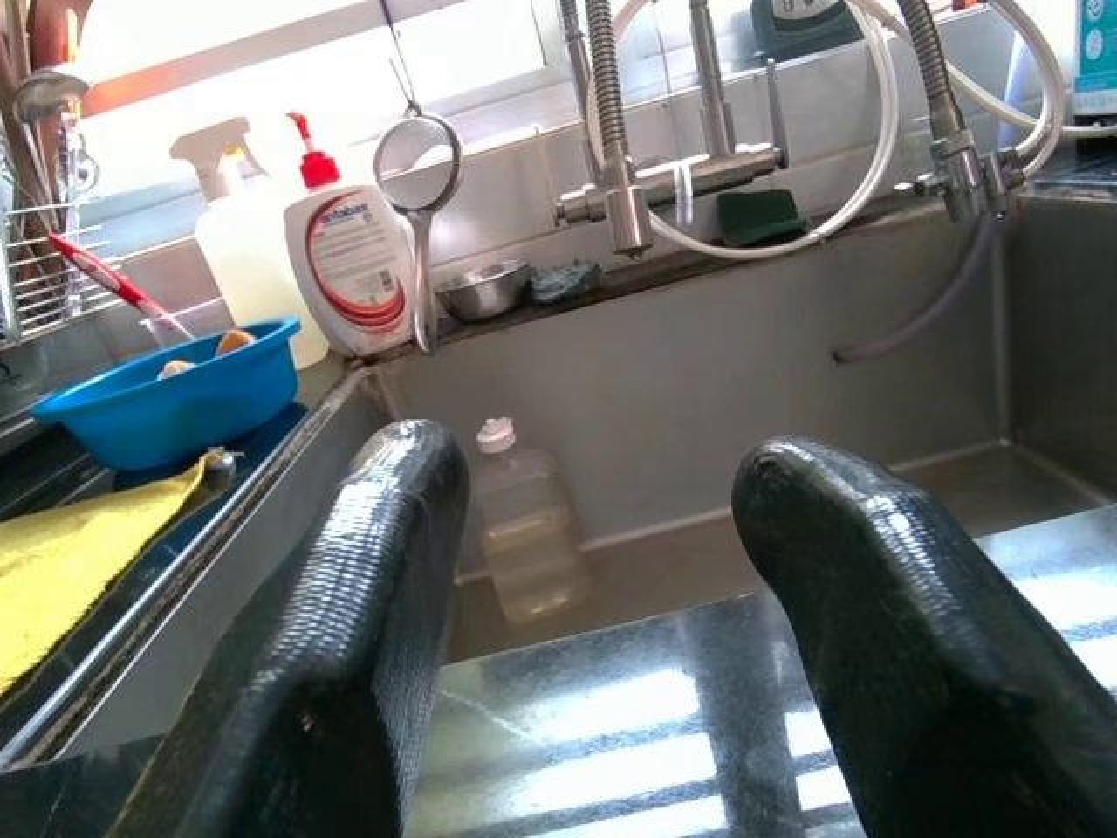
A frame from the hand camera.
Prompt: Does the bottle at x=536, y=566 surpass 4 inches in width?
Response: No

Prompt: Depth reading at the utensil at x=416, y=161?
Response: 22.9 inches

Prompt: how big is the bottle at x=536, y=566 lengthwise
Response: 6.5 inches

